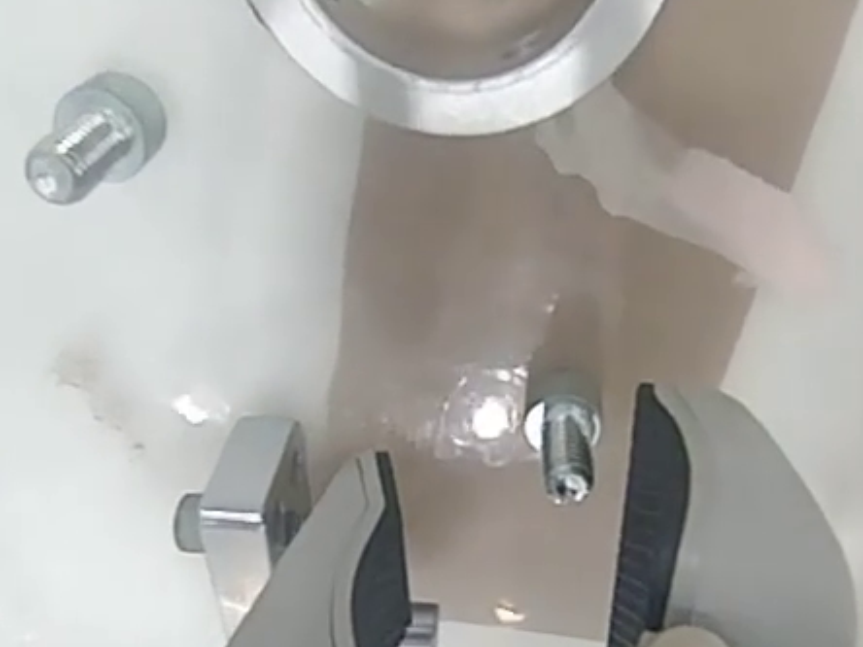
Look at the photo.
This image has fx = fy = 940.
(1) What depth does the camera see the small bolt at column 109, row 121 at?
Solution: I'd say 0.12 m.
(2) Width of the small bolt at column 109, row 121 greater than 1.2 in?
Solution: no
